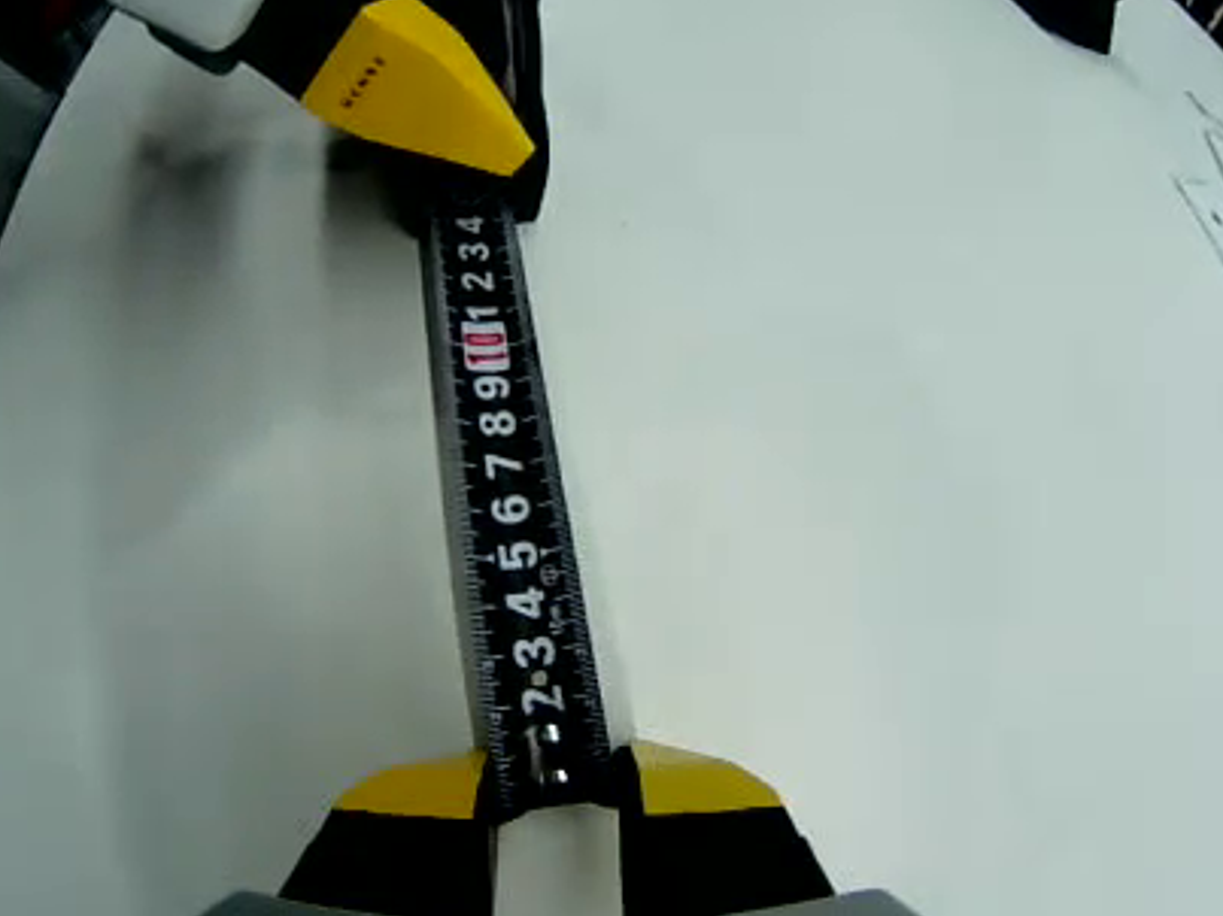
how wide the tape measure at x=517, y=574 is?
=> about 2.3 centimeters
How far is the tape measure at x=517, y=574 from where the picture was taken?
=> about 12.1 centimeters
